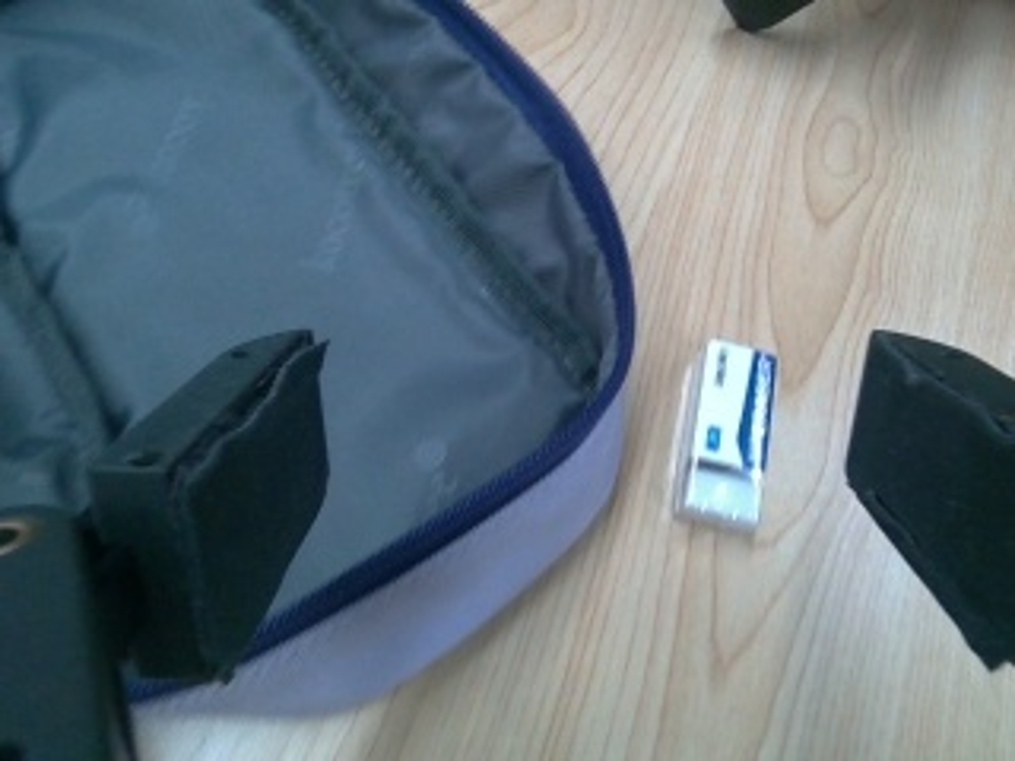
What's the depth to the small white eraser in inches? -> Close to 6.4 inches.
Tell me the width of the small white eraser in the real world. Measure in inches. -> I'd estimate 0.8 inches.
